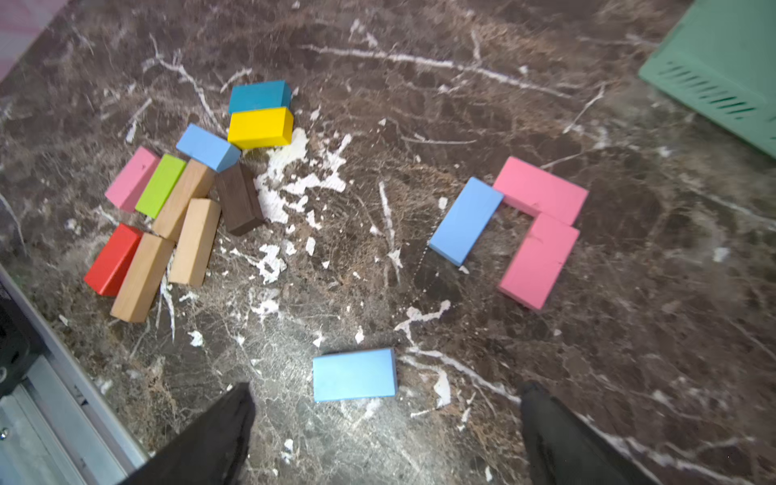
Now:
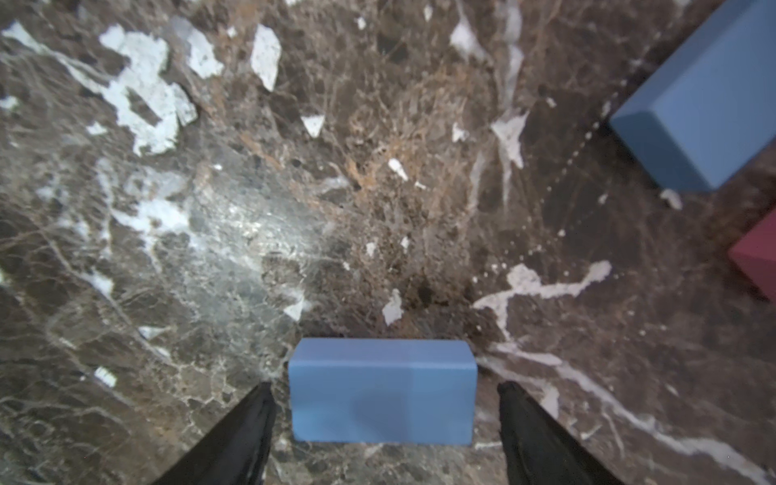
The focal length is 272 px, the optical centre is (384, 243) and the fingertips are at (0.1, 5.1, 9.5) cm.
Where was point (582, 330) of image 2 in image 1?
[447, 335]
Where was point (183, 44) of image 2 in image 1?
[284, 246]
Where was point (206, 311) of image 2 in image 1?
[280, 347]
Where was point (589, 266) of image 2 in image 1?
[440, 303]
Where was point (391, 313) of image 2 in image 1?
[358, 337]
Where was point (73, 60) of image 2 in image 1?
[249, 256]
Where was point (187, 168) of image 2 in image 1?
[280, 286]
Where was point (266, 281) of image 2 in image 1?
[306, 329]
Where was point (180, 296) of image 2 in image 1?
[271, 341]
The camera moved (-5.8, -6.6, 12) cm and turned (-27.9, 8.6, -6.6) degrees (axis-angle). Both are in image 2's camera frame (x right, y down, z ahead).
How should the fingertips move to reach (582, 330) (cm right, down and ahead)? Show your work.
Match in image 1: (447, 335)
Lens distortion: small
With the camera's turn undone = (447, 335) rotated by (27.9, -8.6, 6.6) degrees = (400, 202)
Shift in x = 400 - 582 = -182 px
Pixels from centre = 400 - 384 = 16 px
Depth = (focal length × move right - pixels from centre × move ahead) / shift = (272 × (-5.8) - 16 × 12) / (-182) = (-1577.6 - 192) / (-182) = -1769.6 / (-182) = 9.7 cm
Right of the camera ≈ 7.1 cm
Down from the camera ≈ 2.9 cm
From the fingertips = (right, down, depth) - fingertips = (7.1, 2.9, 9.7) - (0.1, 5.1, 9.5) = (7.0, -2.2, 0.2) cm
Between the fingers? no
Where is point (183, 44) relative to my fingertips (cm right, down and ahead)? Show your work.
Match in image 1: (284, 246)
Lens distortion: small
With the camera's turn undone = (284, 246) rotated by (27.9, -8.6, 6.6) degrees = (224, 79)
Shift in x = 224 - 183 = 41 px
Pixels from centre = 224 - 384 = -160 px
Depth = (focal length × move right - pixels from centre × move ahead) / shift = (272 × (-5.8) - (-160) × 12) / 41 = (-1577.6 - (-1920)) / 41 = 342.4 / 41 = 8.4 cm
Right of the camera ≈ -6.3 cm
Down from the camera ≈ -5.8 cm
From the fingertips = (right, down, depth) - fingertips = (-6.3, -5.8, 8.4) - (0.1, 5.1, 9.5) = (-6.4, -10.9, -1.1) cm
Between the fingers? no
